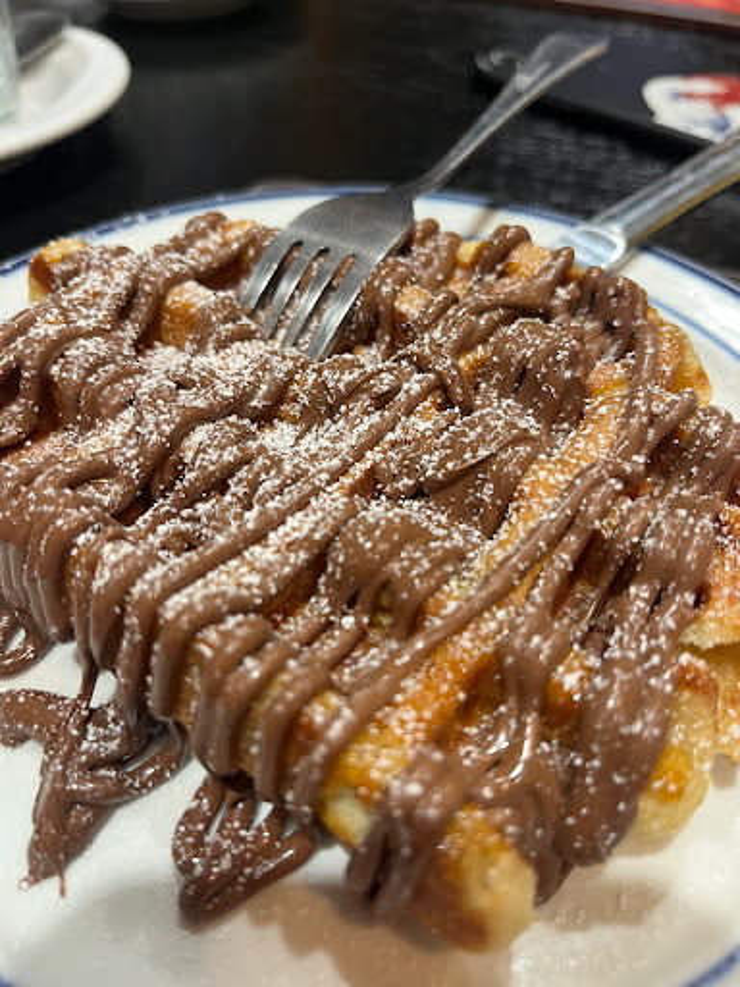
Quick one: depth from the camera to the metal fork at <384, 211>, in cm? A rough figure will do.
45 centimeters.
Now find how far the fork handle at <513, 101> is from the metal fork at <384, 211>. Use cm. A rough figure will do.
11 centimeters.
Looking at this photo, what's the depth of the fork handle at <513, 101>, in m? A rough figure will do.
0.52 meters.
